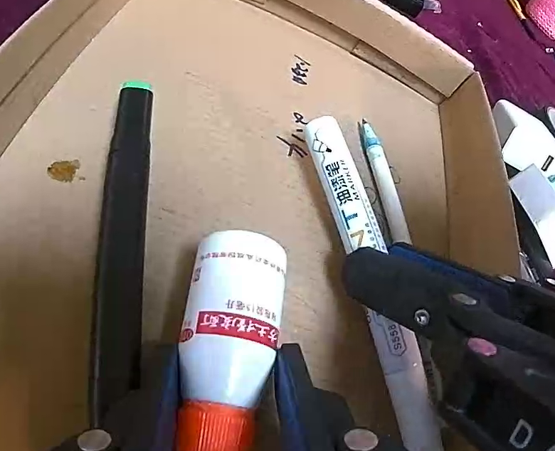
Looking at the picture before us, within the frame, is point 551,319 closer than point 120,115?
Yes

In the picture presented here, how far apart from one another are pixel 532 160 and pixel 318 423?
0.249 metres

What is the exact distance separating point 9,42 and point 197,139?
3.29 inches

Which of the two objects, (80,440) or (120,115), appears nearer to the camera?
(80,440)

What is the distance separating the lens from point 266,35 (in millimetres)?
228

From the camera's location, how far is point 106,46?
0.595 ft

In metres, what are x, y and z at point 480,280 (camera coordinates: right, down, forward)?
(0.069, 0.018, 0.136)

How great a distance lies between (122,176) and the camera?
0.140m

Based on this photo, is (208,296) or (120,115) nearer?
(208,296)

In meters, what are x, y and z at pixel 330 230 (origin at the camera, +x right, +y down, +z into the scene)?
(0.021, 0.002, 0.176)

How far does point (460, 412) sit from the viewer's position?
78 mm

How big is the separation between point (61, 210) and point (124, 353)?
5.7 centimetres

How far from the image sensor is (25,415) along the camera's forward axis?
0.339 feet

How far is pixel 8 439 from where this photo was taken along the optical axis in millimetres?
98

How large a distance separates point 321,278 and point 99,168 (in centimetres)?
9.3

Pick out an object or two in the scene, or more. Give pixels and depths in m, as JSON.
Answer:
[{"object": "white bottle", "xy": [238, 304], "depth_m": 0.113}, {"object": "white marker", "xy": [338, 183], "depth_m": 0.167}, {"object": "thin white pen", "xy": [381, 169], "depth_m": 0.197}, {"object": "black marker", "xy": [124, 226], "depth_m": 0.132}]

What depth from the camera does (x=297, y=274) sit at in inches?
6.33

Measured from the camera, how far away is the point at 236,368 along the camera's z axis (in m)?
0.106
